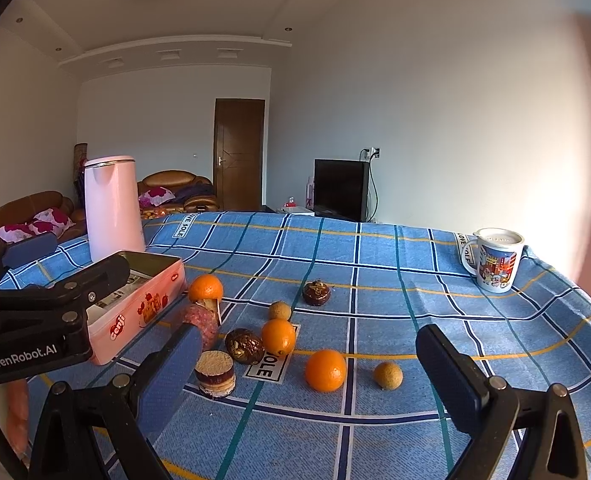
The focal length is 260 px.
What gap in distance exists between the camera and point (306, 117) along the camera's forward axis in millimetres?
2839

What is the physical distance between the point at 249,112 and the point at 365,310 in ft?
15.132

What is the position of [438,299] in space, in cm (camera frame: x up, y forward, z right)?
(-8.9, 34.0, 21.4)

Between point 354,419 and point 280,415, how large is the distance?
0.058 m

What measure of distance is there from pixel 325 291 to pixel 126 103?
4.747 metres

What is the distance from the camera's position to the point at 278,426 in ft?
0.517

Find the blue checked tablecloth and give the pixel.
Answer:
(390,424)

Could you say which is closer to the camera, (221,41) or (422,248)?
(422,248)

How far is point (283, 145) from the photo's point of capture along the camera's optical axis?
3.683m

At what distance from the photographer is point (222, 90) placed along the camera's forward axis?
3.839 m

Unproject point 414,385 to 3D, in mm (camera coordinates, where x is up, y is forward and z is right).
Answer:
(-132, 191, 107)

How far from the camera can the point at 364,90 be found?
1.778m

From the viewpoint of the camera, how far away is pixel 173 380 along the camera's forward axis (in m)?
0.076

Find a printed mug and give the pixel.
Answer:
(497, 260)

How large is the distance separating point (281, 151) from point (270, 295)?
144.84 inches

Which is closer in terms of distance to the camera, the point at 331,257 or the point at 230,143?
the point at 331,257

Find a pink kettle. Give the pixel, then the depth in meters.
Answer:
(113, 207), 0.422 meters

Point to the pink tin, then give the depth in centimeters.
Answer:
(145, 310), 26.9 centimeters

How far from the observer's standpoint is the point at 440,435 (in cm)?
13.2

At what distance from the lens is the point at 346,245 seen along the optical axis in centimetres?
49.5

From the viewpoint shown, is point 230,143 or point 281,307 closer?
point 281,307
